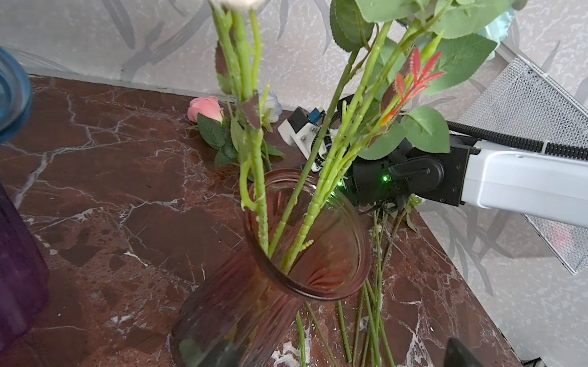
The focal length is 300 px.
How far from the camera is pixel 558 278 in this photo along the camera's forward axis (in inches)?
21.11

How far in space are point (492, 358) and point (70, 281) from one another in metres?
0.662

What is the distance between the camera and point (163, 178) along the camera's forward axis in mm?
446

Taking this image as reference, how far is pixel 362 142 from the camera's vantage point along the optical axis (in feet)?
0.629

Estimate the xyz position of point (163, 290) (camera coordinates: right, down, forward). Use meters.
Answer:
(-0.142, 0.112, 0.356)

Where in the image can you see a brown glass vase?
[234,304]

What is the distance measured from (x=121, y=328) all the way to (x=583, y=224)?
0.445 meters

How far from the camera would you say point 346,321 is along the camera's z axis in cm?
42.7

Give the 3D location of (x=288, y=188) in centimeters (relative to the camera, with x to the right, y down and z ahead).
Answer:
(-0.2, 0.4, 23.2)

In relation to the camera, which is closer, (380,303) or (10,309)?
(10,309)

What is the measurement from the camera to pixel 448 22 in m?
0.147

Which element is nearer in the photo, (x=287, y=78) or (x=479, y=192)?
(x=479, y=192)

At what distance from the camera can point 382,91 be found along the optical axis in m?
0.178

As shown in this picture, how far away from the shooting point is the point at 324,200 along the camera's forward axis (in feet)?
0.726

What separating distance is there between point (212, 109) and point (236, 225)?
0.191m

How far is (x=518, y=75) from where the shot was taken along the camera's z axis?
548 millimetres

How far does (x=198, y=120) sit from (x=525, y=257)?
714 mm

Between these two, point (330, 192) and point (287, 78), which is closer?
point (330, 192)
